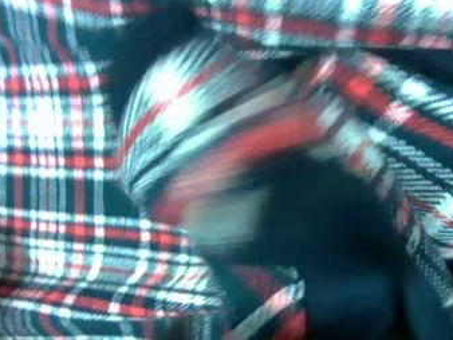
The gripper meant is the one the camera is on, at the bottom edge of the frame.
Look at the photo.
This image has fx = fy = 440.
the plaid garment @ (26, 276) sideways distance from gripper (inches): left 5.9
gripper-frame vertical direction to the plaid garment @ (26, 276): down
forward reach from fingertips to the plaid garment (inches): 4.8
